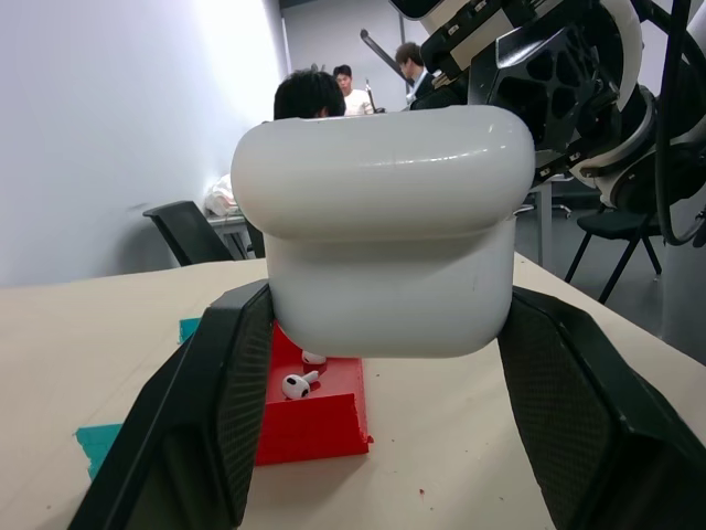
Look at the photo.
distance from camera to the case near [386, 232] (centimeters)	7.8
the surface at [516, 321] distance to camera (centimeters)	8.6
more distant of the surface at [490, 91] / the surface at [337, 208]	surface at [490, 91]
